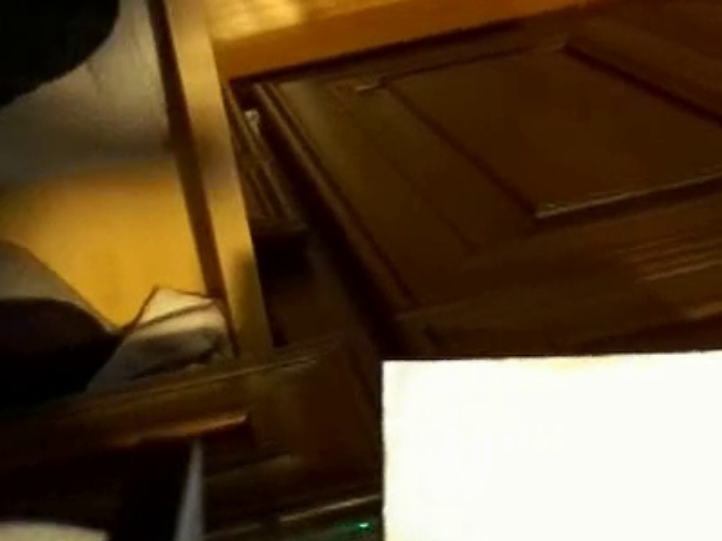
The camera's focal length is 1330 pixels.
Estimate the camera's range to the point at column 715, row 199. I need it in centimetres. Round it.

approximately 68 centimetres

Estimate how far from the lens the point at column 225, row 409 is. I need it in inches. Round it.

approximately 21 inches

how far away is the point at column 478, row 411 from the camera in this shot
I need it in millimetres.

approximately 412 millimetres

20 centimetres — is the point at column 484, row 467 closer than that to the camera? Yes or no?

no

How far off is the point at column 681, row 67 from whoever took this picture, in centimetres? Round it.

approximately 94 centimetres

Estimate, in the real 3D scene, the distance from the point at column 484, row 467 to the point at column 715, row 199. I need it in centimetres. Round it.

approximately 31 centimetres

